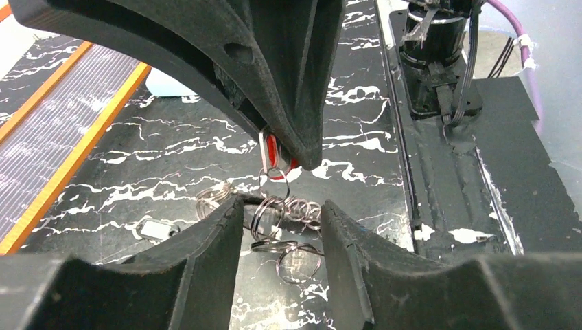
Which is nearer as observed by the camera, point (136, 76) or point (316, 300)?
point (316, 300)

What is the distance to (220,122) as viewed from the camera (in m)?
0.38

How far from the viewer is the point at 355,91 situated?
1.173ft

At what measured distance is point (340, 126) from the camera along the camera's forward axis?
0.33 metres

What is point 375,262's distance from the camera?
0.07 m

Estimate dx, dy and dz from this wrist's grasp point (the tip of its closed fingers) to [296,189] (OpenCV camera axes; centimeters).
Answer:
(1.4, 0.4, 15.0)

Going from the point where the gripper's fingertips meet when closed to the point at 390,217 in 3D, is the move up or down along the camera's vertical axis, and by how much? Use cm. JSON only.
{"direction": "down", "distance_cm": 2.6}

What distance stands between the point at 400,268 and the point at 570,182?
28.5cm

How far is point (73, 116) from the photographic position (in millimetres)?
441

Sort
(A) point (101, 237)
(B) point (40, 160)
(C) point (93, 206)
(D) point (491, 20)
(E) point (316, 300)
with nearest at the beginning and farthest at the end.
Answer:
(E) point (316, 300)
(A) point (101, 237)
(C) point (93, 206)
(D) point (491, 20)
(B) point (40, 160)

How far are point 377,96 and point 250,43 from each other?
291 mm

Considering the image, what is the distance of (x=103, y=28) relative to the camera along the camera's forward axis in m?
0.08

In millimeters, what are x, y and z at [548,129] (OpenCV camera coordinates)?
(250, -36, 278)

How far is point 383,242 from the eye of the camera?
90mm

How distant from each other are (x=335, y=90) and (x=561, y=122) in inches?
8.83

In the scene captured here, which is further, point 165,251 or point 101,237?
point 101,237

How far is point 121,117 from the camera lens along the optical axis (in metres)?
0.42

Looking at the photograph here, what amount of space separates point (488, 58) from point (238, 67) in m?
0.37

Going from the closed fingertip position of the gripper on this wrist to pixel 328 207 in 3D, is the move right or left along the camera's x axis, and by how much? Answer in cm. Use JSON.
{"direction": "right", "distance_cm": 2.1}

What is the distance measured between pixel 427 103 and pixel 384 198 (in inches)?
4.87

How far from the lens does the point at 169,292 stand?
0.06 meters

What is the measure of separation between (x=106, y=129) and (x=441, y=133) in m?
0.41

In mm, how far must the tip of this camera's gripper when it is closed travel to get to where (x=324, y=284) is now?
127

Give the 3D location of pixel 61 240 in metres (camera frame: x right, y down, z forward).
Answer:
(-0.248, 0.081, 0.324)

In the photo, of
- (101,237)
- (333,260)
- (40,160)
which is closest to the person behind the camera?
(333,260)

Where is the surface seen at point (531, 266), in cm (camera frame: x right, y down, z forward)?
(2.8, 1.1, 3.3)

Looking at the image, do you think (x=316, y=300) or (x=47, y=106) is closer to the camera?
(x=316, y=300)
